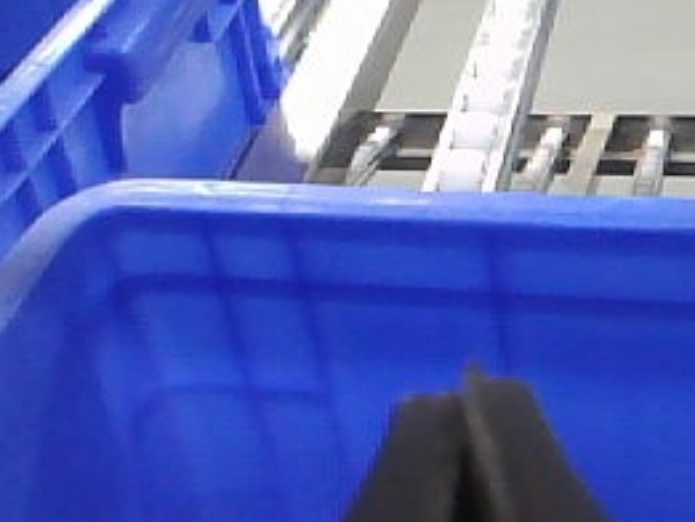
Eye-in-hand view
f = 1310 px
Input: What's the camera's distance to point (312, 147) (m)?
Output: 0.710 m
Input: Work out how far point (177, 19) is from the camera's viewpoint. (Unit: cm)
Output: 61.3 cm
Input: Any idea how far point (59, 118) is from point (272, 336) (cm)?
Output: 14.4 cm
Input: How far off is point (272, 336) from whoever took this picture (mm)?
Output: 450 mm
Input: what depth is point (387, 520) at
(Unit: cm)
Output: 9.2 cm
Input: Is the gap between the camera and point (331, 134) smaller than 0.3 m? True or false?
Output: False
